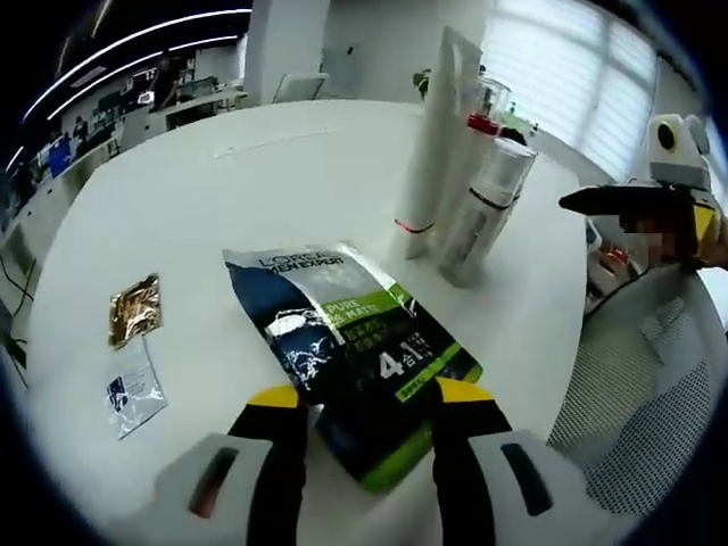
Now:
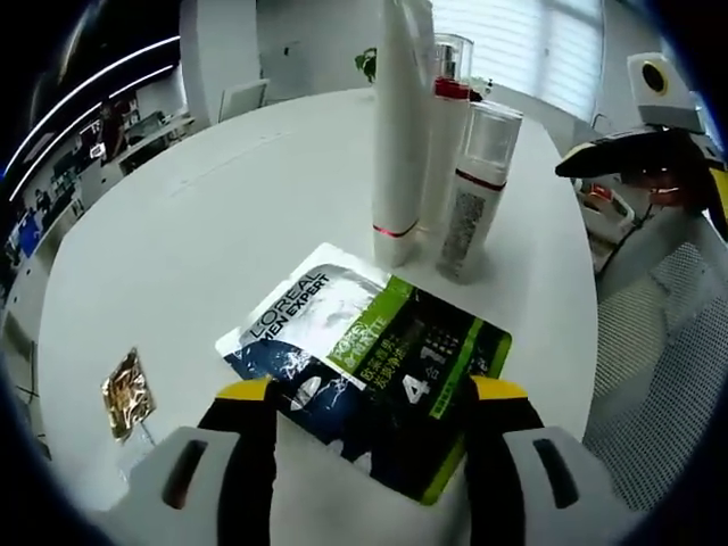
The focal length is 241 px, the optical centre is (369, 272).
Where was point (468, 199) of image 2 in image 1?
[474, 214]
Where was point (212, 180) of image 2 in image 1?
[259, 154]
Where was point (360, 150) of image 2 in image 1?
[398, 161]
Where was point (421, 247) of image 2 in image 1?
[430, 249]
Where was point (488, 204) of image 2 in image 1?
[490, 220]
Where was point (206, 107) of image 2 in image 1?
[261, 86]
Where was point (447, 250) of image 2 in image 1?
[450, 255]
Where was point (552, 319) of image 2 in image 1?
[533, 339]
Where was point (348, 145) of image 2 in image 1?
[389, 154]
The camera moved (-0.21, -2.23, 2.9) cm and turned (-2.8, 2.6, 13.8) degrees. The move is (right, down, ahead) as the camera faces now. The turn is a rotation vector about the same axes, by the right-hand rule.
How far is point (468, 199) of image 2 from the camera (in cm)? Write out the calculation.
Same point in image 1: (474, 214)
Lens distortion: too large to triangulate
Depth by eye: about 12.4 cm
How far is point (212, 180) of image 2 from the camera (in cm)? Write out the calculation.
Same point in image 1: (259, 154)
Lens distortion: too large to triangulate
Depth by eye: about 30.3 cm
